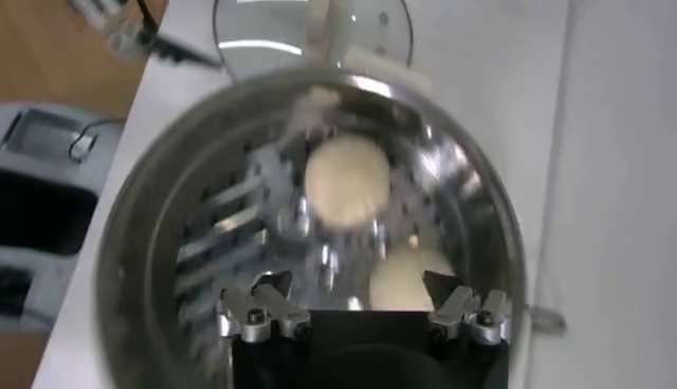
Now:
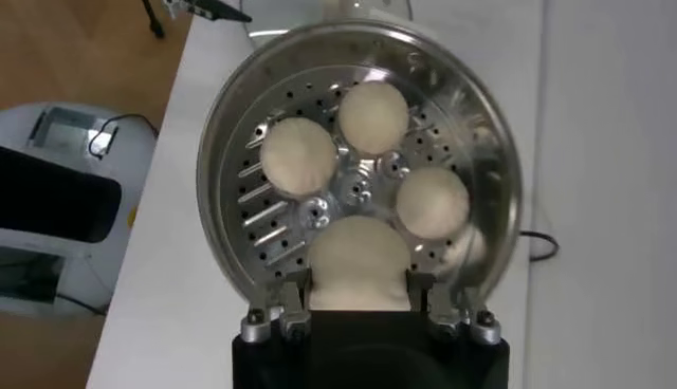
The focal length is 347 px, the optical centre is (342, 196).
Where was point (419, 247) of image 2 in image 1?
hidden
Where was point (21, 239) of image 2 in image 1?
out of view
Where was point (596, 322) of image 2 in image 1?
out of view
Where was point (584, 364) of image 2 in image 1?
out of view
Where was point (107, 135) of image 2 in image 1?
[88, 140]
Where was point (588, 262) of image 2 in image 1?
[601, 336]
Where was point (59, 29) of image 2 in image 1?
[49, 20]
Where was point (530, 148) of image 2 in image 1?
[541, 198]
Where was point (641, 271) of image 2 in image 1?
[663, 348]
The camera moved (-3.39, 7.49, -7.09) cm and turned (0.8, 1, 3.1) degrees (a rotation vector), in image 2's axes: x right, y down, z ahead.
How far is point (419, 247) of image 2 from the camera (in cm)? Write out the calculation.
Match in image 1: hidden, so can't triangulate
Depth by eye: about 36.4 cm
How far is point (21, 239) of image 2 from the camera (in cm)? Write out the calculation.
Match in image 1: out of view, so can't triangulate
Depth by eye: about 85.7 cm
